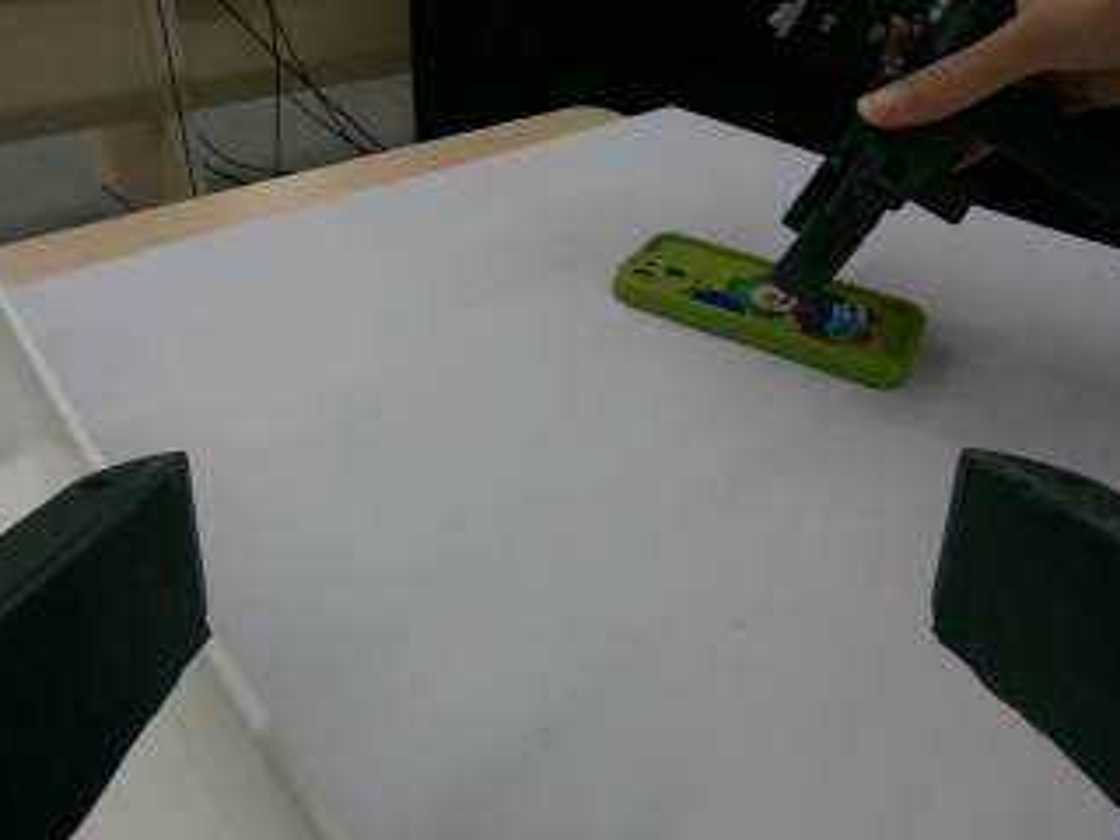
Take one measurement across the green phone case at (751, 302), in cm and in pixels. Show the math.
True size: about 15.1 cm
Edges: (623, 264), (914, 351)
Apparent size = sqrt((914 - 623)^2 + (351 - 264)^2) = 304 px
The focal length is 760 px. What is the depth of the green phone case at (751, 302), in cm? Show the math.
Distance from the camera = focal length * true size / apparent size = 760 * 15.1 / 304 = 37.8 cm
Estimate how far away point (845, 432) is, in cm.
32.9
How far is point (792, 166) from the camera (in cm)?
59.5
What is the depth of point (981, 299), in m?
0.435
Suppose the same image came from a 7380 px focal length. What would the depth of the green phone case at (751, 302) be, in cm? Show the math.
Distance from the camera = focal length * true size / apparent size = 7380 * 15.1 / 304 = 366.6 cm
